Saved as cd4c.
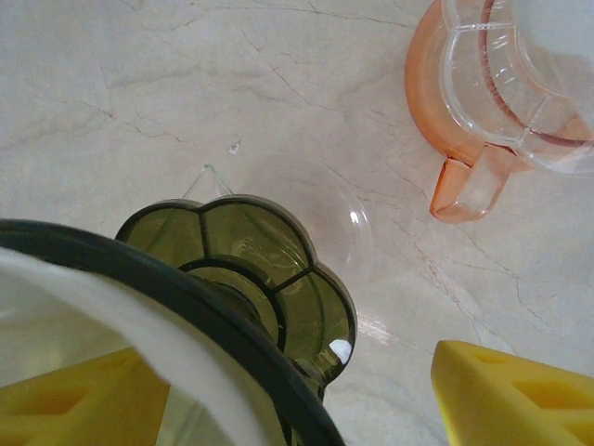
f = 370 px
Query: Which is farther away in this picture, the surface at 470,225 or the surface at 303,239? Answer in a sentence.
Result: Ranking the surface at 470,225 and the surface at 303,239 by depth, the farther comes out as the surface at 470,225.
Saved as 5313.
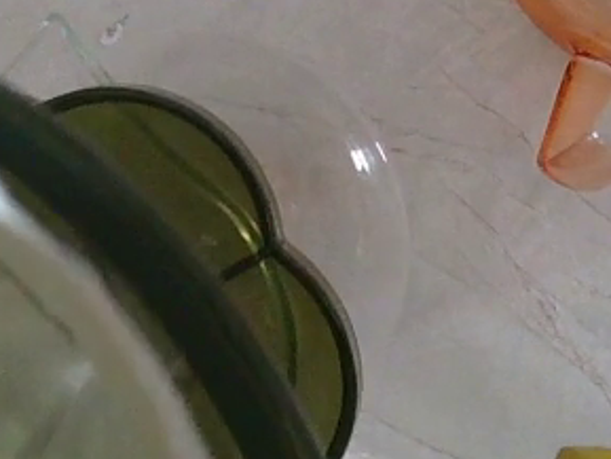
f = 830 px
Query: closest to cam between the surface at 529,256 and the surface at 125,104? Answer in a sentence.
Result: Looking at the surface at 529,256 and the surface at 125,104, the camera sits closer to the surface at 125,104.
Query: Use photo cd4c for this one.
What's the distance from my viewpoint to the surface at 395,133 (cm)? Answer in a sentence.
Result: In camera coordinates, the surface at 395,133 has a depth of 21.5 cm.
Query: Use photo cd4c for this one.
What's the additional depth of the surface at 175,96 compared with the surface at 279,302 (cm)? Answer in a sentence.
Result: The front-to-back separation from the surface at 279,302 back to the surface at 175,96 is 10.8 cm.
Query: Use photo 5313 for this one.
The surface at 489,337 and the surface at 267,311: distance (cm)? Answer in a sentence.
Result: A string stretched from the surface at 489,337 to the surface at 267,311 would measure 12.8 cm.
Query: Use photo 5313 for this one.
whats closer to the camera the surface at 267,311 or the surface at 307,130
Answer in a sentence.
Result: Depth-wise, of the surface at 267,311 and the surface at 307,130, the nearer is the surface at 267,311.
